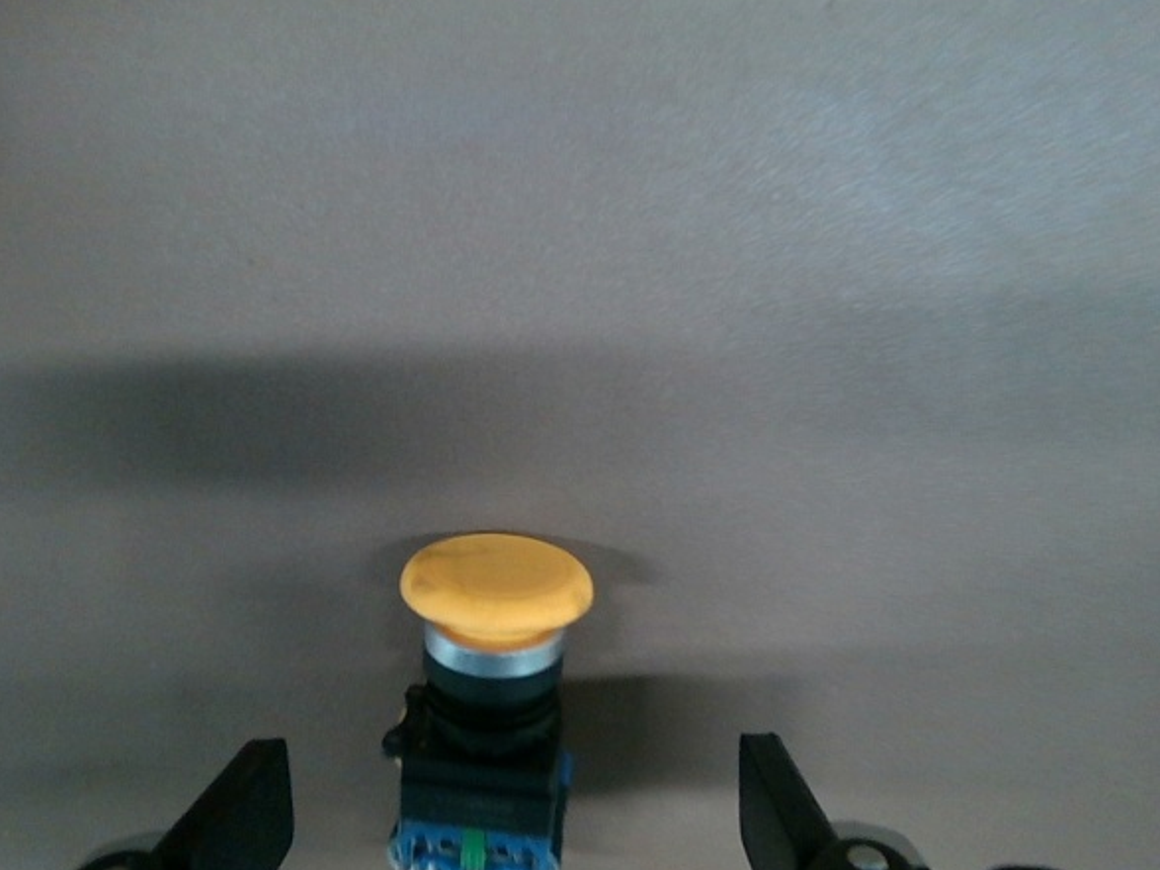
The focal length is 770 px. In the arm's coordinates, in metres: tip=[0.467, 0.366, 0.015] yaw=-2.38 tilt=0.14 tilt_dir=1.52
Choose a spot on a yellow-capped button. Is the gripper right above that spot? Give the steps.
Yellow-capped button: at (487, 722)
Where the gripper would land: (515, 750)
Gap right in the picture: about -0.004 m
Gap up in the picture: about 0.011 m
Picture right, in the arm's axes = (cos(yaw), sin(yaw)) = (cos(-2.38), sin(-2.38)) = (-0.724, -0.690)
Picture up, in the arm's axes = (-sin(yaw), cos(yaw)) = (0.690, -0.724)
Move = gap right * picture right + gap up * picture up = -0.004 * (-0.724, -0.690) + 0.011 * (0.690, -0.724) = (0.010, -0.005) m
New position = tip + move = (0.467, 0.366) + (0.010, -0.005) = (0.477, 0.361) m
Distance to move = sqrt(0.010^2 + (-0.005)^2) = 0.011 m
Lined up (within 0.02 m)? 0.011 < 0.02, so yes
